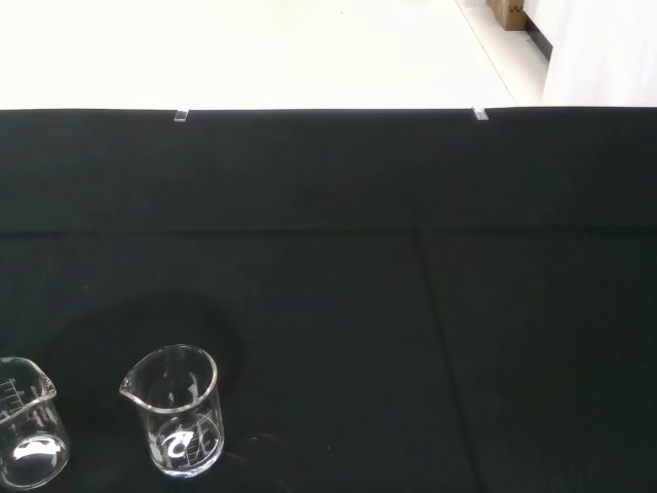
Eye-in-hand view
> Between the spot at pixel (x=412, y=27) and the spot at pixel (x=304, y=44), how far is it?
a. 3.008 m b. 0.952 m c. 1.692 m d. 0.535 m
d
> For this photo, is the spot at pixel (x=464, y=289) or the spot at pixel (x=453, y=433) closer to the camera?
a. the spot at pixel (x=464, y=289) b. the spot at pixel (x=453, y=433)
b
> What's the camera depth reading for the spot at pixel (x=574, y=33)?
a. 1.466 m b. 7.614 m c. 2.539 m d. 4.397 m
a
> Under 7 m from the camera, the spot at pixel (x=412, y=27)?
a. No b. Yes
b
